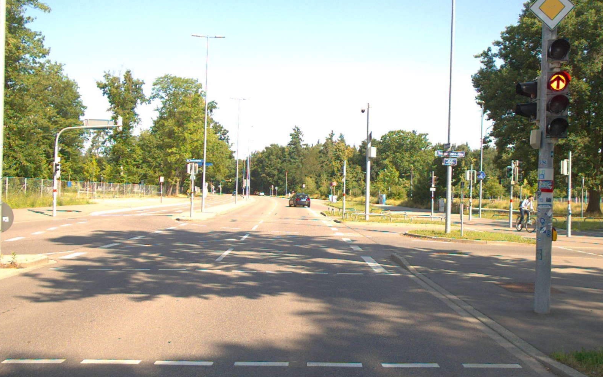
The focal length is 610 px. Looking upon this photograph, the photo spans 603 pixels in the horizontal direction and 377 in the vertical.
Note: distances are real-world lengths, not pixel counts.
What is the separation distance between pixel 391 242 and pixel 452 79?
756 centimetres

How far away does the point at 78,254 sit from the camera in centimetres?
1468

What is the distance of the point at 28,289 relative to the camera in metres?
9.60

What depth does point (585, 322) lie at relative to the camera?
7.27 metres

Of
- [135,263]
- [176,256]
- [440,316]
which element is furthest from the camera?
[176,256]

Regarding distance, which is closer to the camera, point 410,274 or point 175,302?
point 175,302

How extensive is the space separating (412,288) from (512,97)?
4765 cm

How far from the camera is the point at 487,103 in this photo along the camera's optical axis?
55486 mm

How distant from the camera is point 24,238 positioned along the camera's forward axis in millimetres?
20573

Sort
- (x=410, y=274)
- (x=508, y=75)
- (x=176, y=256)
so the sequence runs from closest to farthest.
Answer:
(x=410, y=274)
(x=176, y=256)
(x=508, y=75)

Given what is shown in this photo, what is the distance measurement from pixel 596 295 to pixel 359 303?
374cm

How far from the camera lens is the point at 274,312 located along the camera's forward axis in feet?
25.6

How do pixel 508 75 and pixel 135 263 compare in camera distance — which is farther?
pixel 508 75

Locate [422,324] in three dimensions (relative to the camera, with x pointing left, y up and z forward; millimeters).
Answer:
(-1445, -1542, 7258)

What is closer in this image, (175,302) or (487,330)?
(487,330)

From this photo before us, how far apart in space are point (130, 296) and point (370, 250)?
29.2 feet

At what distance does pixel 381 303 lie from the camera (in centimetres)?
863

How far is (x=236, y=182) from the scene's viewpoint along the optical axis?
74544 millimetres

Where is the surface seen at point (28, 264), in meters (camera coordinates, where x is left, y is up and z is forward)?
(5.31, -1.42, 12.10)

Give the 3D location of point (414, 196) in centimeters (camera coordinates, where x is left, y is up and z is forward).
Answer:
(-1343, -90, 7263)

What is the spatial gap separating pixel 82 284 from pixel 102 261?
3429 mm

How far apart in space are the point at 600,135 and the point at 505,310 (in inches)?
1943

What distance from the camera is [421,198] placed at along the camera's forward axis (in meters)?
67.6
